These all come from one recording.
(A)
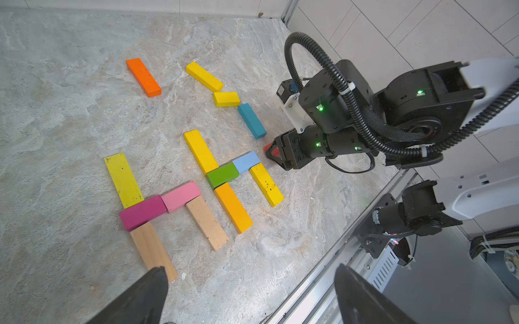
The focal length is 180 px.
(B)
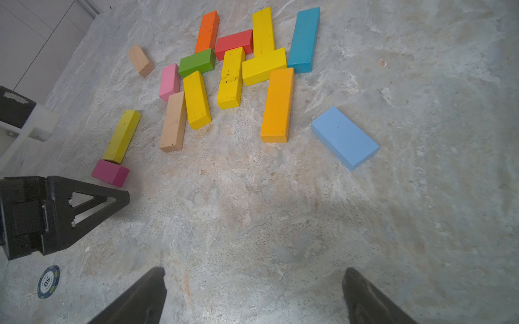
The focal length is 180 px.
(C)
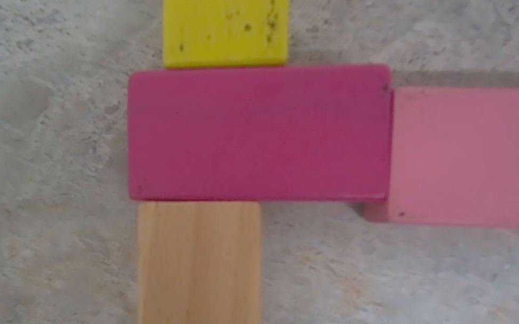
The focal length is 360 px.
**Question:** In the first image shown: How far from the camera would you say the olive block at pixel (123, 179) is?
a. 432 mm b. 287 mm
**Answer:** b

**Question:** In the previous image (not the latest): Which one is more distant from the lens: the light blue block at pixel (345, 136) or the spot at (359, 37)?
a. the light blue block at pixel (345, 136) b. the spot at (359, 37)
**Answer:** b

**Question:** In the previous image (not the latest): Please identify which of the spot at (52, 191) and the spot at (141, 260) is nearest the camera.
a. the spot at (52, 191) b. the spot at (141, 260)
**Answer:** a

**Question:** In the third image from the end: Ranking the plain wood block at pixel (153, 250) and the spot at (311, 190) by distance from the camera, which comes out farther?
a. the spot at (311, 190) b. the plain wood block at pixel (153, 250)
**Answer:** a

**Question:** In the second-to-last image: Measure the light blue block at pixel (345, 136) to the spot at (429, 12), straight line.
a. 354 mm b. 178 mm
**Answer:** b

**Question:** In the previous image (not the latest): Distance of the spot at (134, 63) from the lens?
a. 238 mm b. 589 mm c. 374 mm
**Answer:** c

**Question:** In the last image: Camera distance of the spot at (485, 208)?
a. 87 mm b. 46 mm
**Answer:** a

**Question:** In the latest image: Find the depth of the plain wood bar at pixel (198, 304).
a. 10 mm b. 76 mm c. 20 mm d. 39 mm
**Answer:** b

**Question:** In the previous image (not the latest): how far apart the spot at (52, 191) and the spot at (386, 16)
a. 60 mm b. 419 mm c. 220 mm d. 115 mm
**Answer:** b

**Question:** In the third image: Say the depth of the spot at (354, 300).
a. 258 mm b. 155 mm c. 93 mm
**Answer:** c

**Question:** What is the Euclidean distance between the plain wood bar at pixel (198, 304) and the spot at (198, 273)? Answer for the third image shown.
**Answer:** 7 mm.

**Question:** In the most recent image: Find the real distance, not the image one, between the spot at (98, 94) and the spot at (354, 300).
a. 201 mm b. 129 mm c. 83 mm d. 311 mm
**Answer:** c

